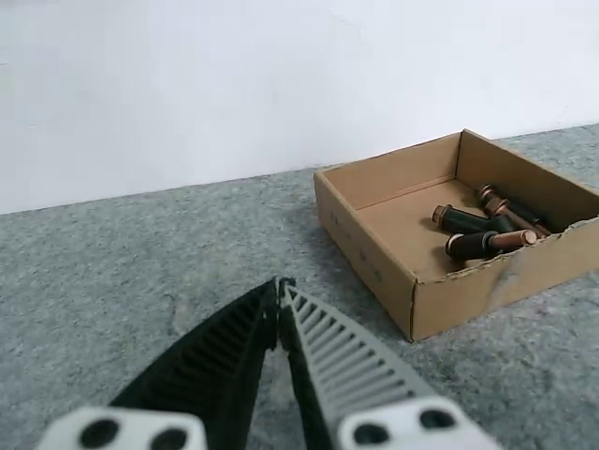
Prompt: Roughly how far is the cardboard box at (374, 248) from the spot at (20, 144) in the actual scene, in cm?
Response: about 39.2 centimetres

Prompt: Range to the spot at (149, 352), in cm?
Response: about 27.6 centimetres

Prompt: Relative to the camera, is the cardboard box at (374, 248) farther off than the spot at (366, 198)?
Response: no

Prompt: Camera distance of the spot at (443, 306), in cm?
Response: about 24.6 centimetres

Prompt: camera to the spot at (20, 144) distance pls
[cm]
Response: about 43.8 centimetres

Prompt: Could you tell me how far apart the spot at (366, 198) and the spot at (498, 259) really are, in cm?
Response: about 15.4 centimetres

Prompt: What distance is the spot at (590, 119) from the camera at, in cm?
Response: about 46.7 centimetres

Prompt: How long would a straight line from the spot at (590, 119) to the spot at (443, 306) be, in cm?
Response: about 36.3 centimetres

